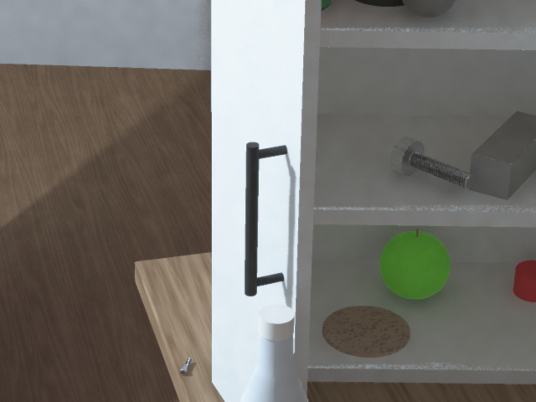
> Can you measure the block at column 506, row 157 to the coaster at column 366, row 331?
My estimate is 0.26 m.
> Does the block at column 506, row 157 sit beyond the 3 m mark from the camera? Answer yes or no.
no
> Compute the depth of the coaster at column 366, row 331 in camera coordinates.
About 1.63 m.
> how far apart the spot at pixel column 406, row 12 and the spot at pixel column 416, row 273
approx 0.34 m
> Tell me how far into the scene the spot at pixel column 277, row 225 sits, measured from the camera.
Depth: 1.32 m.
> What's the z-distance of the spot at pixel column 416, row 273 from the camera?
It's 1.65 m away.
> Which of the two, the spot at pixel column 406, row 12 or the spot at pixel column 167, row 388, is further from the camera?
The spot at pixel column 167, row 388, it's more distant.
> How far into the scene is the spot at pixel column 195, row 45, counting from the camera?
Roughly 4.30 m from the viewpoint.
